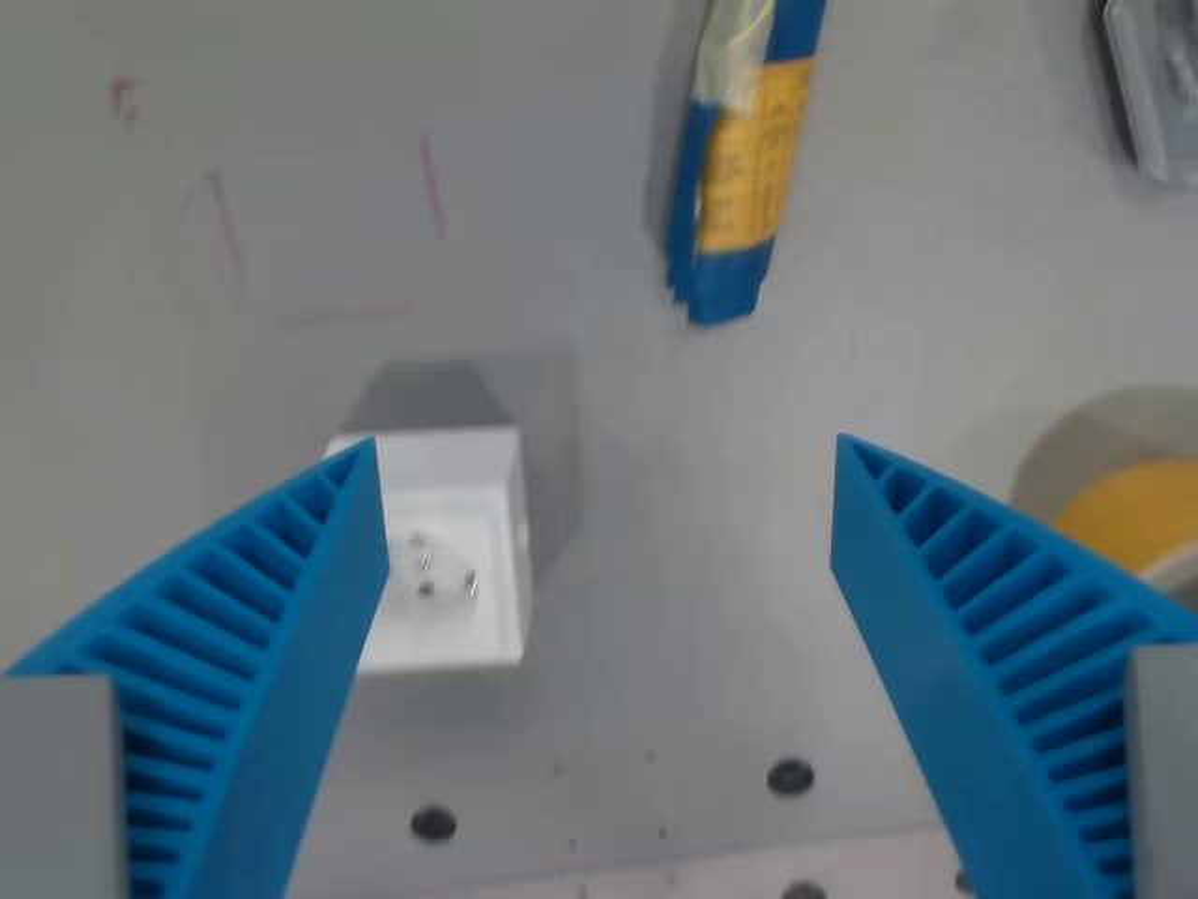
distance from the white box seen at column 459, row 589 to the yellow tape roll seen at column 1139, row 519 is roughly 21.9 centimetres
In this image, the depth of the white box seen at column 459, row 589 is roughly 35.9 centimetres.
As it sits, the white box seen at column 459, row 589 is 5.1 centimetres tall.
